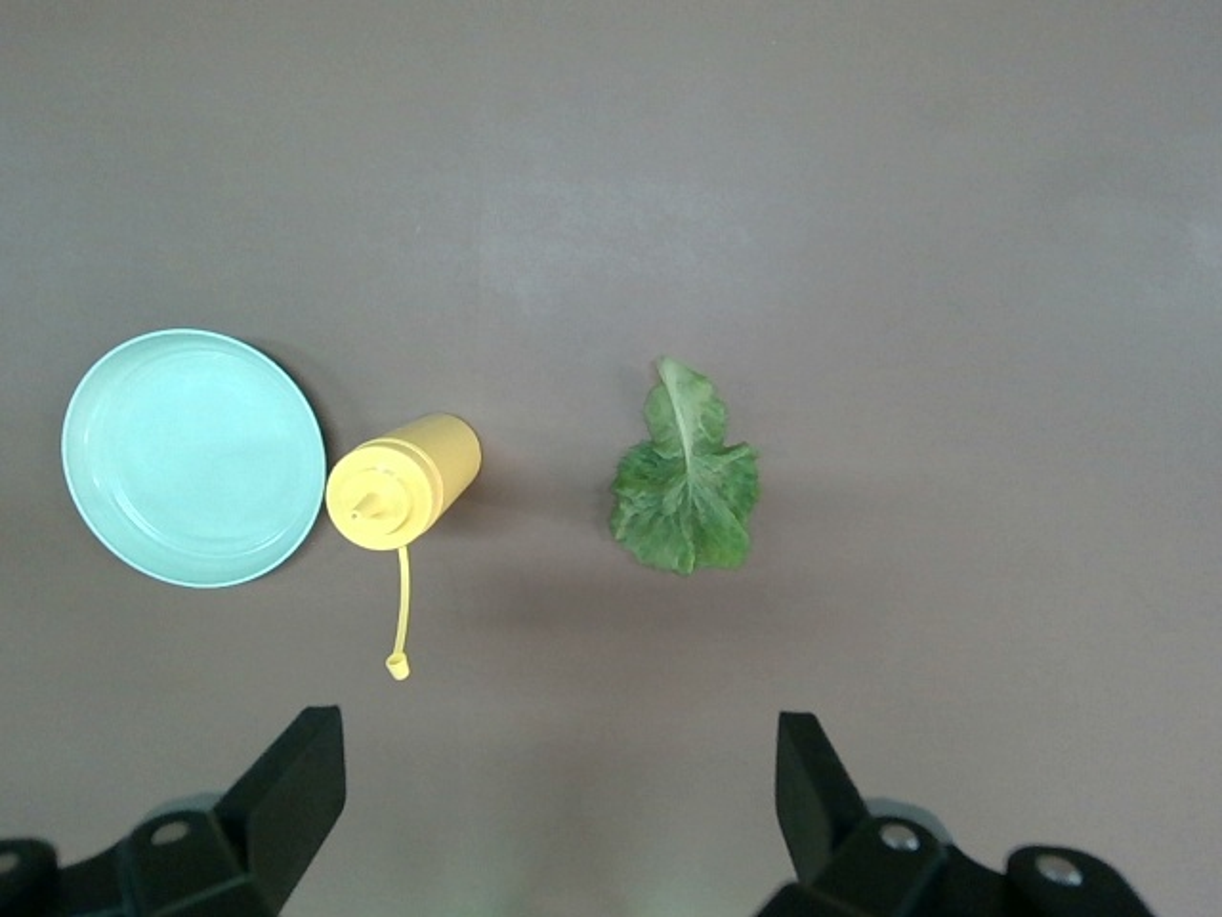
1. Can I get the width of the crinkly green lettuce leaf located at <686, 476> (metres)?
0.110 m, roughly.
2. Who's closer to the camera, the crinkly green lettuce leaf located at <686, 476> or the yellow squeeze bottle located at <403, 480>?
Going with the yellow squeeze bottle.
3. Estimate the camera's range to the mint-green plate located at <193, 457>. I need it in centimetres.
57.2 cm, roughly.
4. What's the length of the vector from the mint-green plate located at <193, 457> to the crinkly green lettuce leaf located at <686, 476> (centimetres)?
Straight line: 38.3 cm.
